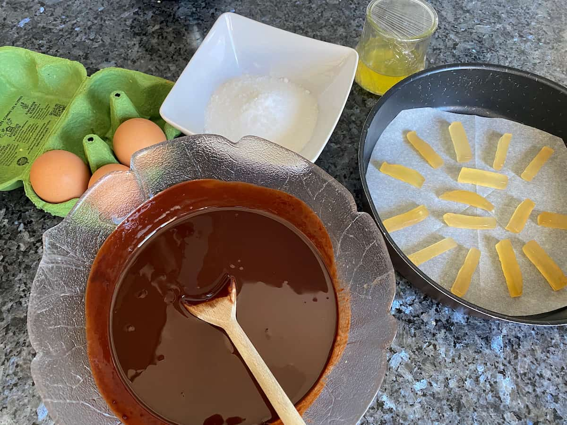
Do you know how wide the white square bowl near (263, 59) is? ~0.156 metres
Estimate the physical length of the yellow ginger piece near (468, 199) from the picture. ~0.046 metres
gripper aperture needed for the yellow ginger piece near (468, 199)? ~0.013 metres
Does the brown egg near (59, 176) have a width larger than 0.07 metres? Return a boolean. false
Is the brown egg near (59, 176) farther from the camera than the white square bowl near (263, 59), or is it the other way around? the white square bowl
